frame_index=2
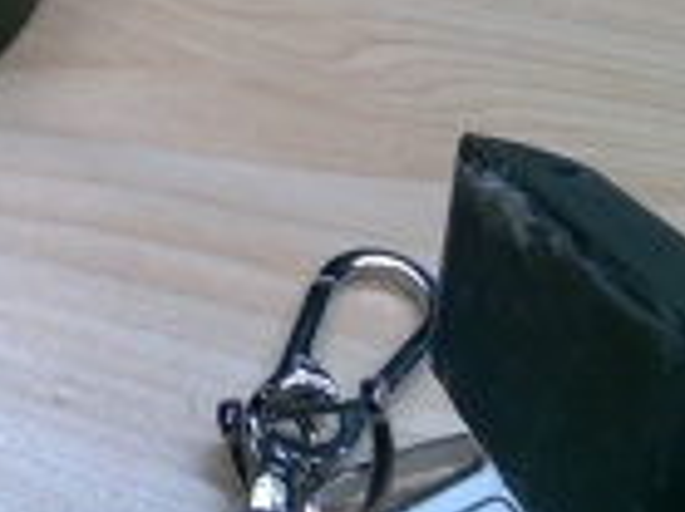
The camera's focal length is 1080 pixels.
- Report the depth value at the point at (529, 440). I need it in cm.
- ~9.6 cm
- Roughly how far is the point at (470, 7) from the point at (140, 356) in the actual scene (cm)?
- ~11.9 cm
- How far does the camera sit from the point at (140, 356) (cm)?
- ~16.9 cm
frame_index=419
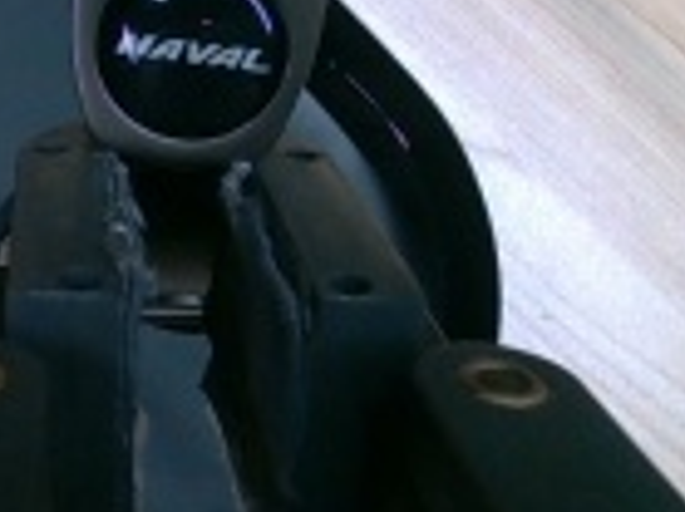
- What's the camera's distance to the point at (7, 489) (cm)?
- ~6.0 cm
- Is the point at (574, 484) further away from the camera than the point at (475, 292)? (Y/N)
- N
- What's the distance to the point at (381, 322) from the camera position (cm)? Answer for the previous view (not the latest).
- ~18.4 cm
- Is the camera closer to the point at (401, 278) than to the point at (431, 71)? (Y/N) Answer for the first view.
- Y
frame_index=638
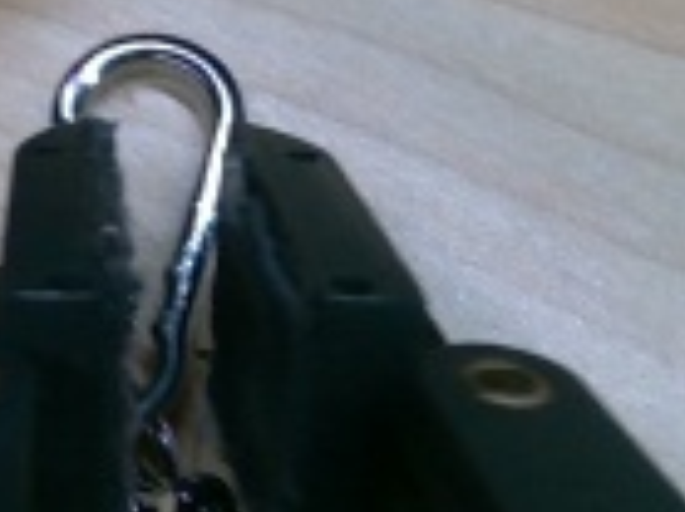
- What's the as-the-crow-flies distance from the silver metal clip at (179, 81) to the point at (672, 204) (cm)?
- ~5.7 cm
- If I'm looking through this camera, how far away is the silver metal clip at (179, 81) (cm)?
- ~12.0 cm
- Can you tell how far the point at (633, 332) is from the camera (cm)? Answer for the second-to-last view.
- ~31.3 cm
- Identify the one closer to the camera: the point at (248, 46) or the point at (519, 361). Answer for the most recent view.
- the point at (519, 361)
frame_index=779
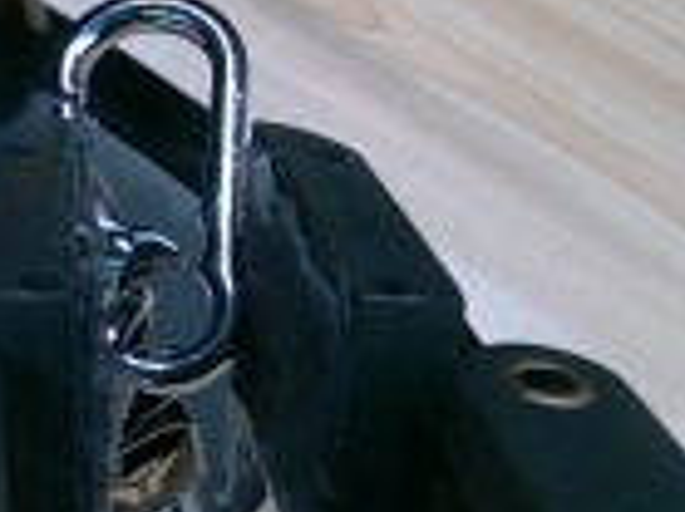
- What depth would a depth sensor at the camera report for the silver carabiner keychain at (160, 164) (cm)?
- ~32.8 cm
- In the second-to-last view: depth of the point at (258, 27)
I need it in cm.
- ~12.9 cm
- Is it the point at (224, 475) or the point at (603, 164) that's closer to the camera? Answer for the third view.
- the point at (224, 475)
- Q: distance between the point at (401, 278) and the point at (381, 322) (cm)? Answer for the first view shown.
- ~1.1 cm
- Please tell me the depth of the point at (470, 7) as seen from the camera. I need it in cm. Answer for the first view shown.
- ~24.4 cm
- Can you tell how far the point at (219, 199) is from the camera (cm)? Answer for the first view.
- ~19.3 cm
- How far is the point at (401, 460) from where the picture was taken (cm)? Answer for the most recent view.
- ~8.1 cm
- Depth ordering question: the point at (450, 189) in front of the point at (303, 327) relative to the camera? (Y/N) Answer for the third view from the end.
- N
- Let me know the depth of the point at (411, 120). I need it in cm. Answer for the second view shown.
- ~27.5 cm
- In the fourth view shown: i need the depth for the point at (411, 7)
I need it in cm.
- ~37.3 cm
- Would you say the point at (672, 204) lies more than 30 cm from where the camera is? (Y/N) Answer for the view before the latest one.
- N
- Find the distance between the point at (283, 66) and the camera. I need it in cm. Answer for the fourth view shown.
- ~35.5 cm
